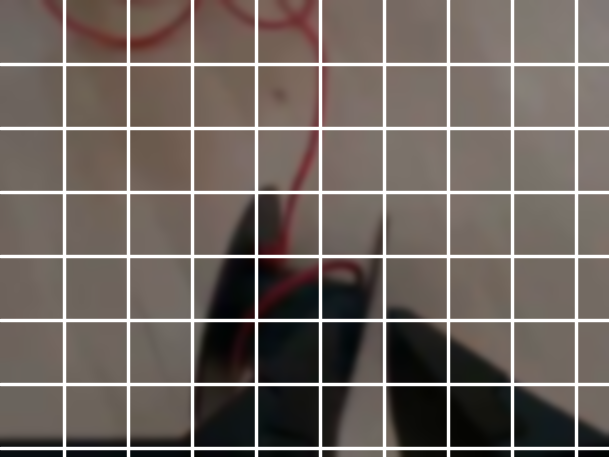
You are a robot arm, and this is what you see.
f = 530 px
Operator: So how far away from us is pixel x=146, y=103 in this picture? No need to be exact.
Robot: 19 cm.
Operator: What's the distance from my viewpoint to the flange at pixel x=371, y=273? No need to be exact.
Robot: 17 cm.
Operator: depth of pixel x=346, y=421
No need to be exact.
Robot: 17 cm.
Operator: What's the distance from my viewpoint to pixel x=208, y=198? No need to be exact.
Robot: 18 cm.
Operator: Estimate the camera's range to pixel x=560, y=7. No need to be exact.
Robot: 19 cm.
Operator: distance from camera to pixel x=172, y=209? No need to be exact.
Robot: 18 cm.
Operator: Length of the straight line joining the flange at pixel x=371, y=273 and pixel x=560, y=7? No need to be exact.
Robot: 12 cm.
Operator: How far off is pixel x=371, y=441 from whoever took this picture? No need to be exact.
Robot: 17 cm.
